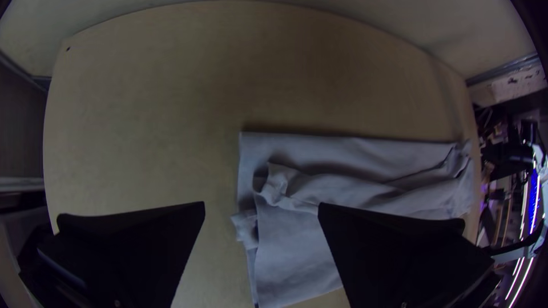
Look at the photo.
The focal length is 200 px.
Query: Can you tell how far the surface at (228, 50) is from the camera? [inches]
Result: 8 in.
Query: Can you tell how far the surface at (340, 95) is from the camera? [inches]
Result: 9 in.
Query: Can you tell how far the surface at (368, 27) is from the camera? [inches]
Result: 11 in.
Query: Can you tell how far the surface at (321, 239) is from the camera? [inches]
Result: 8 in.
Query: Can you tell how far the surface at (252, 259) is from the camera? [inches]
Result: 7 in.
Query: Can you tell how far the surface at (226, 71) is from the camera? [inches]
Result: 8 in.
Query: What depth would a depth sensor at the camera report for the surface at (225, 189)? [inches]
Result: Its depth is about 7 in.
